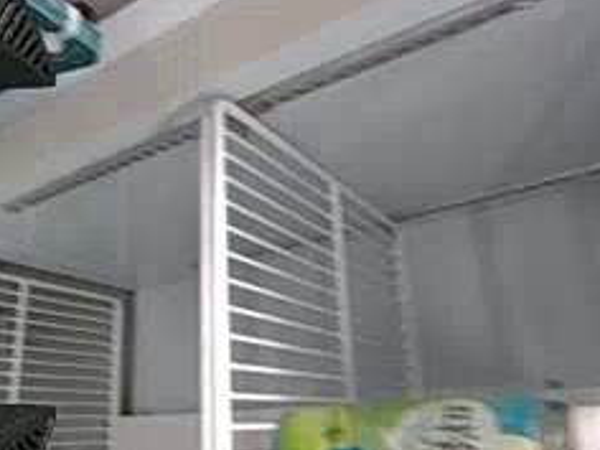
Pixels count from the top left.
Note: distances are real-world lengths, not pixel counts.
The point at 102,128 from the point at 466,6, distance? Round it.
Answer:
10 in.
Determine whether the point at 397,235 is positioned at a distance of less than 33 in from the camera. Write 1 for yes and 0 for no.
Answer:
1
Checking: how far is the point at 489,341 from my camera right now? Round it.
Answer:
23 in.
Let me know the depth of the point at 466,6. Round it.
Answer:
12 in.
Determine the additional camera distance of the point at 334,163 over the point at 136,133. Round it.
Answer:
3 in.
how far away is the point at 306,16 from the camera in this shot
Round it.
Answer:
12 in.
